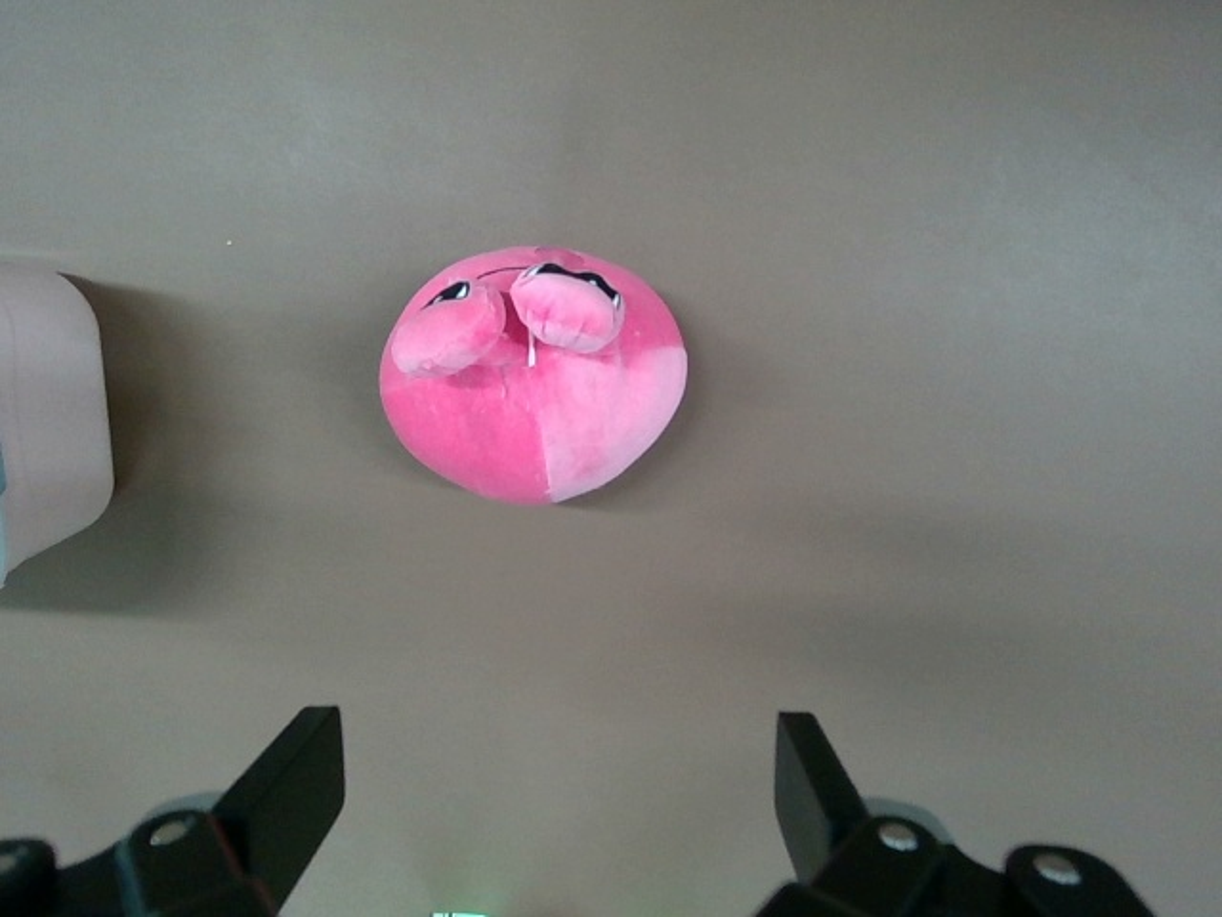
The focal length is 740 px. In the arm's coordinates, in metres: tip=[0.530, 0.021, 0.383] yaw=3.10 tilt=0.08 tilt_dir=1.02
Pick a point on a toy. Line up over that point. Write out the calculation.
Toy: pixel (537, 362)
Going straight down, the gripper lands at: (613, 469)
Offset right in the picture ≈ -0.037 m
Offset up in the picture ≈ 0.068 m
Picture right, in the arm's axes = (cos(yaw), sin(yaw)) = (cos(3.10), sin(3.10)) = (-0.999, 0.042)
Picture up, in the arm's axes = (-sin(yaw), cos(yaw)) = (-0.042, -0.999)
Move = offset right * picture right + offset up * picture up = -0.037 * (-0.999, 0.042) + 0.068 * (-0.042, -0.999) = (0.034, -0.069) m
Goal = tip + move = (0.530, 0.021) + (0.034, -0.069) = (0.564, -0.048) m
Length of the move = sqrt(0.034^2 + (-0.069)^2) = 0.077 m
Lined up to begin with (within 0.02 m)? 0.077 >= 0.02, so no
